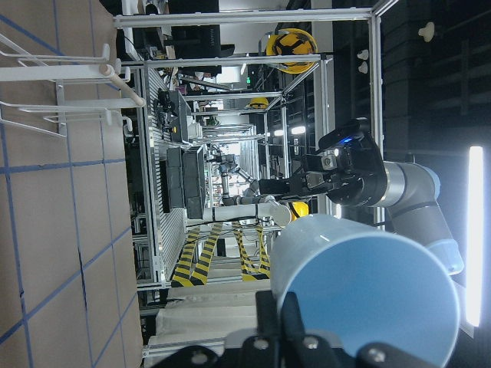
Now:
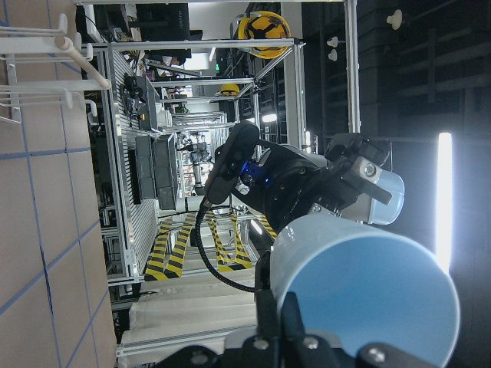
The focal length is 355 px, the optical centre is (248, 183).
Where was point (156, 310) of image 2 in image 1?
[181, 317]
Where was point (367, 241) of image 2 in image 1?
moved
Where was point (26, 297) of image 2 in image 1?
[65, 294]
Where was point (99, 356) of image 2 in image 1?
[127, 356]
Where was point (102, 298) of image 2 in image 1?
[131, 300]
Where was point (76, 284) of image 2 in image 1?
[108, 285]
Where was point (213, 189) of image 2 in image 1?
moved
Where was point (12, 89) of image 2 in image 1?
[60, 108]
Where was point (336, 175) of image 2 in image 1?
moved
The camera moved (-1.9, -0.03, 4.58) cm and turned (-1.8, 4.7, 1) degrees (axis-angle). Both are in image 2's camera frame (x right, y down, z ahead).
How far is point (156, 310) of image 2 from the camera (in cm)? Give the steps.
In image 1: (181, 317)
Lens distortion: small
Without the rotation = (181, 317) rotated by (1.8, -4.7, -1) degrees = (154, 308)
Shift in x = 154 - 156 = -2 px, too small to triangulate
Estimated depth ≈ 203.6 cm
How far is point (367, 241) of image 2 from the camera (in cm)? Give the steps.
In image 1: it moved, so can't triangulate
Estimated depth ≈ 18.5 cm
